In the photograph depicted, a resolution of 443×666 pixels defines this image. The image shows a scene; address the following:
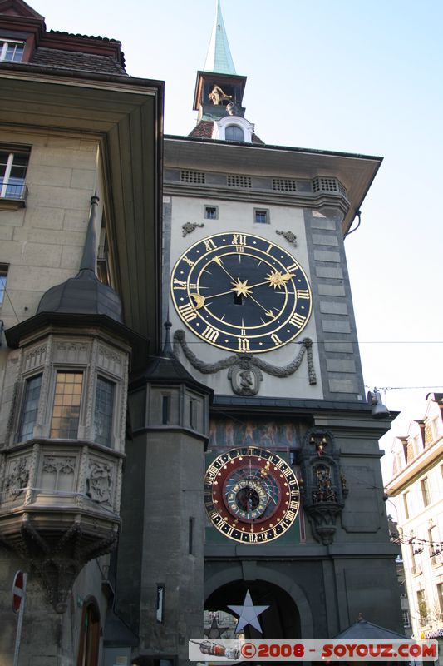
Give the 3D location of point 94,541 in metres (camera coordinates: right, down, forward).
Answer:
(-1.79, 2.93, 9.55)

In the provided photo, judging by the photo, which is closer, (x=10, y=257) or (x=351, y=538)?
(x=10, y=257)

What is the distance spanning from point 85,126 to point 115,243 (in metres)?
3.38

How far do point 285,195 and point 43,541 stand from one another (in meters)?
18.2

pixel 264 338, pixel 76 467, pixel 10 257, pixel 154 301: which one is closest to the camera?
pixel 76 467

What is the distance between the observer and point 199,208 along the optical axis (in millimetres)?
24344

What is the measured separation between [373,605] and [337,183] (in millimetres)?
14889

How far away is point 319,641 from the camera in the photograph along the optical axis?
15.3 meters

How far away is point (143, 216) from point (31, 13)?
5112mm

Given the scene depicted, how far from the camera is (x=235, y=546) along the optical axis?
1834 cm

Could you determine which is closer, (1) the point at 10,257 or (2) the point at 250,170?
(1) the point at 10,257

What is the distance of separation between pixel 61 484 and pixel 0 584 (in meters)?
1.53

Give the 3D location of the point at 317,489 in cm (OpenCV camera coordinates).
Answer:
(270, 439, 1902)

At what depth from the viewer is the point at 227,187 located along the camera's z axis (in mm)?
24828

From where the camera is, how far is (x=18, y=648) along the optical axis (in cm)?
834

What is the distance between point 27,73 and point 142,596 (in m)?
11.3

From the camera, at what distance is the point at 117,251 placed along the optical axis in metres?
16.6

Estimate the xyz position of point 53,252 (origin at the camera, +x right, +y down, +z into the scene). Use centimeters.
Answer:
(-302, -144, 1223)

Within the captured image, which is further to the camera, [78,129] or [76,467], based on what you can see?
[78,129]

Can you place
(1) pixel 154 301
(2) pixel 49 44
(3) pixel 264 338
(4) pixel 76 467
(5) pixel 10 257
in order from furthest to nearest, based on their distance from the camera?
1. (3) pixel 264 338
2. (1) pixel 154 301
3. (2) pixel 49 44
4. (5) pixel 10 257
5. (4) pixel 76 467

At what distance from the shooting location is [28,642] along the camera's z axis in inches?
344

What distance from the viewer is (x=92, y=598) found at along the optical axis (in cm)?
1203

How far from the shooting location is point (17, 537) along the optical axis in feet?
30.1
